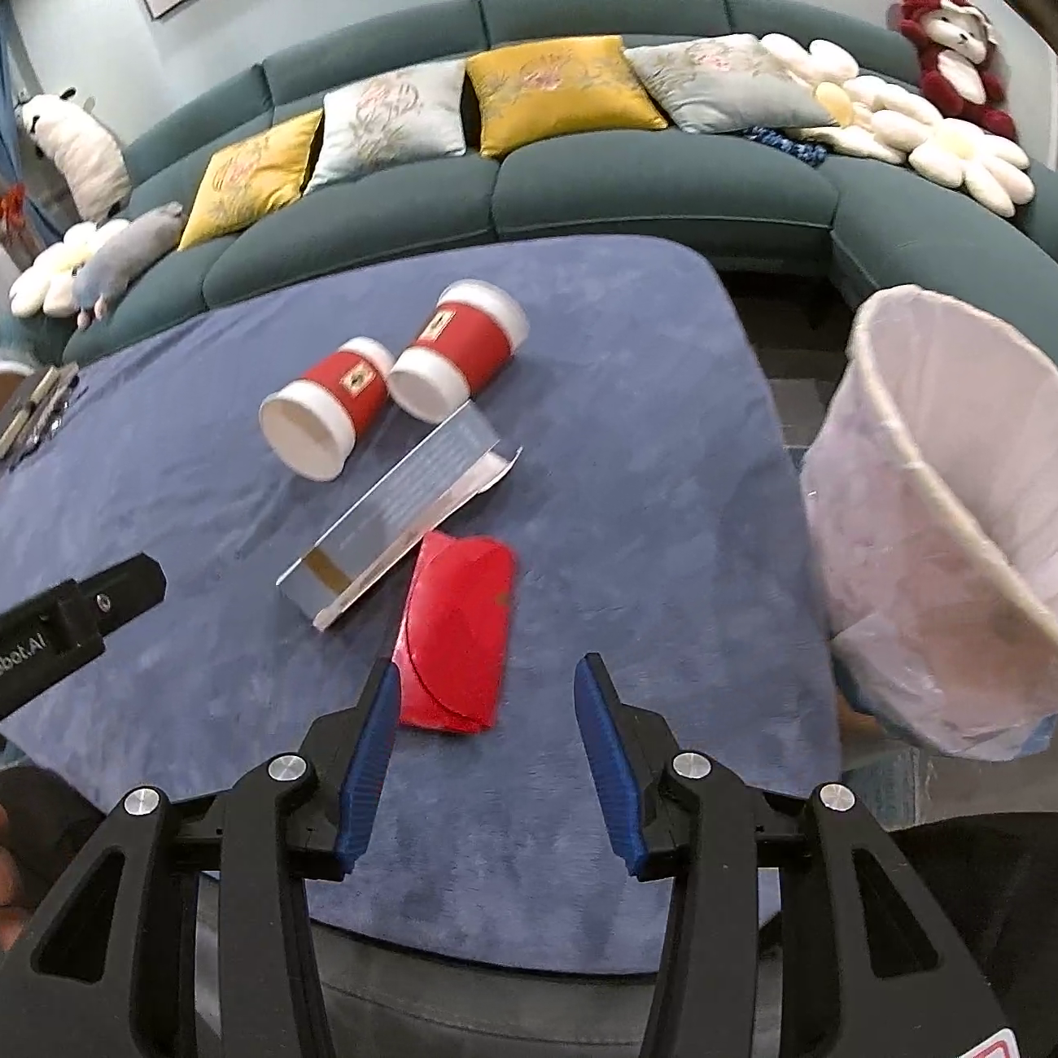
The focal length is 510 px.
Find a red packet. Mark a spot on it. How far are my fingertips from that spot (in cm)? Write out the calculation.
Where the fingertips would meet: at (491, 686), depth ≈ 12.9 cm
Red packet: at (449, 655), depth ≈ 21.7 cm
Forward = object depth - fingertip depth = 21.7 - 12.9 = 8.8 cm
Right of the fingertips ≈ -1.7 cm
Down from the fingertips ≈ 1.1 cm
Distance = √(forward² + right² + down²) = √(8.8² + (-1.7)² + 1.1²) = 9.0 cm
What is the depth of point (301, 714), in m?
0.238
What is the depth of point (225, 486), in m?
0.352
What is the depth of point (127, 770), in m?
0.235
